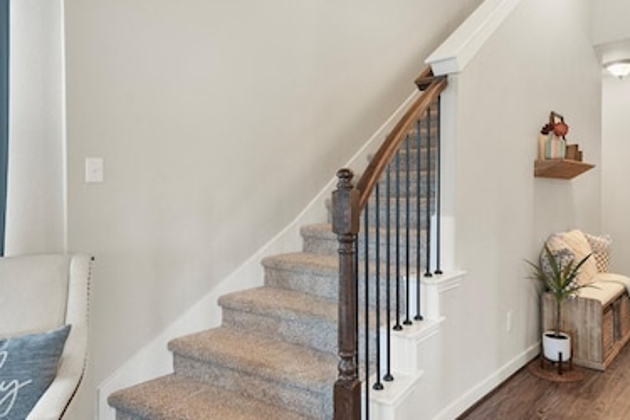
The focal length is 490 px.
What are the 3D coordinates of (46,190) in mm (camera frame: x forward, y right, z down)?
(2294, -1205, -93)

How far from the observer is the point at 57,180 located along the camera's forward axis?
2.31 meters

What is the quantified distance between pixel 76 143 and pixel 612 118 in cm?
580

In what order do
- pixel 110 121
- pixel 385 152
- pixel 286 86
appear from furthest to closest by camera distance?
1. pixel 286 86
2. pixel 110 121
3. pixel 385 152

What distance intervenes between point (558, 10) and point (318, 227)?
2497 mm

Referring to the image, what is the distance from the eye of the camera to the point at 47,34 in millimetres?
2251

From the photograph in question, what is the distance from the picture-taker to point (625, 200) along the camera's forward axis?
5.60 m

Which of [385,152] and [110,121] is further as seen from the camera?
[110,121]

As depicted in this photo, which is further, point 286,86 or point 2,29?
point 286,86

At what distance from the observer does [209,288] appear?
2885 millimetres

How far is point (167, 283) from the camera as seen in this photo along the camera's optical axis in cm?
270

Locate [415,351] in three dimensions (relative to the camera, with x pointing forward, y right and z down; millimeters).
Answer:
(2173, 455, 628)

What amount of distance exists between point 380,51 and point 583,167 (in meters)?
1.86

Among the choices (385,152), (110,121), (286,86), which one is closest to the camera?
(385,152)

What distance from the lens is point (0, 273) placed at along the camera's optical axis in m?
1.98

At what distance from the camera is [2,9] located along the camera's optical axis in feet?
6.77

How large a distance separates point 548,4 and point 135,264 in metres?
3.27

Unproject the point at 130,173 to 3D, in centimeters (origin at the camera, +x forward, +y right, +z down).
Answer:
(251, -92, -19)

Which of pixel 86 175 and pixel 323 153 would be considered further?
pixel 323 153

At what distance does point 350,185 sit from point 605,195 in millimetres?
5297

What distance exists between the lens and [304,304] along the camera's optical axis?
8.70ft

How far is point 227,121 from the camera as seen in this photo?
9.46ft

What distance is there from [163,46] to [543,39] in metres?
2.58
